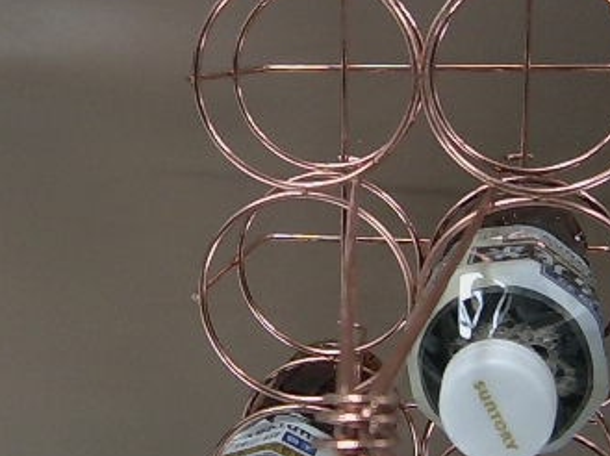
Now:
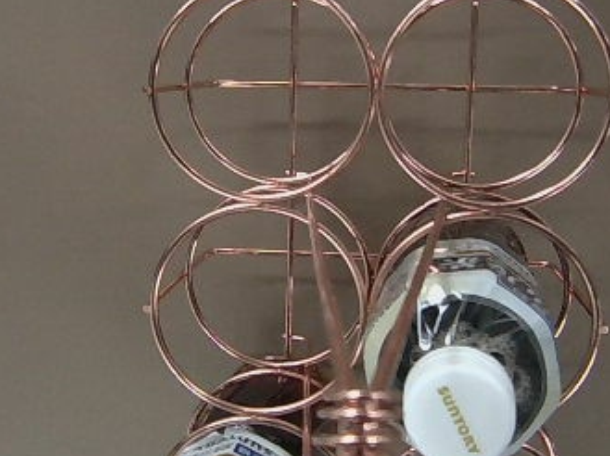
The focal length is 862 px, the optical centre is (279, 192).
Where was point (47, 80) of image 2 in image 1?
out of view
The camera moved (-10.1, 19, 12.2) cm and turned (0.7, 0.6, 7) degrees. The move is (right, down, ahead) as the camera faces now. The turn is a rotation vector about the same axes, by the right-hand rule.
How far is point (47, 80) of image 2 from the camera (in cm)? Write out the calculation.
In image 1: out of view, so can't triangulate
Depth ≈ 49.0 cm
